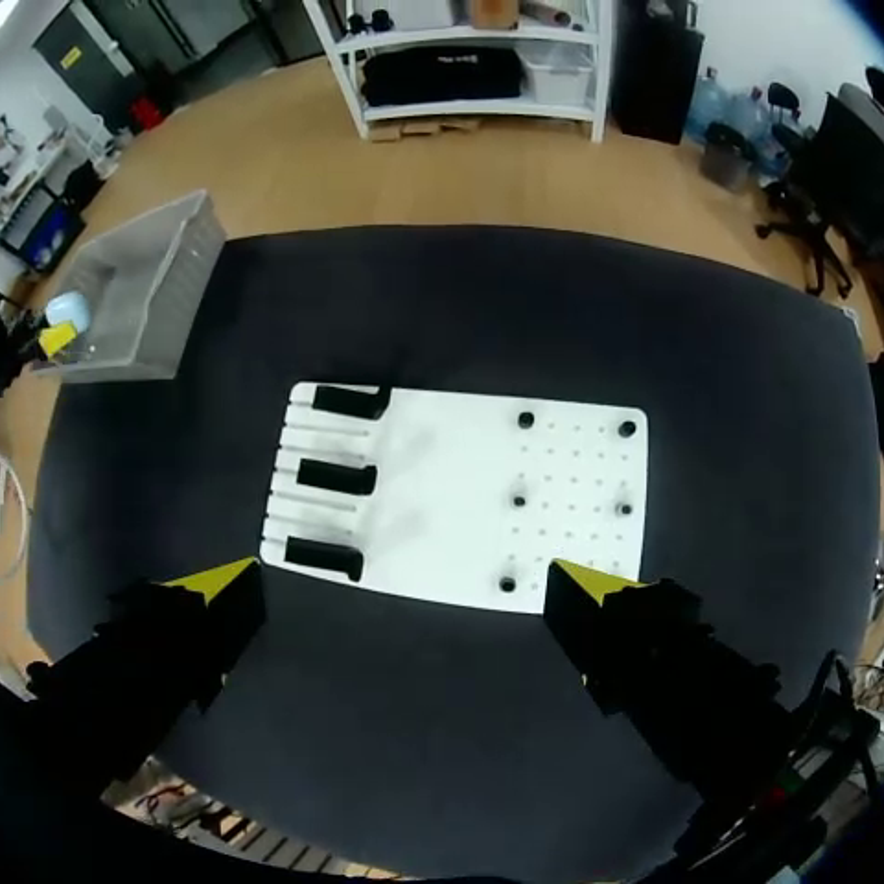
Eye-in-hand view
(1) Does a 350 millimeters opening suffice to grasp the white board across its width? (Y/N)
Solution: Y
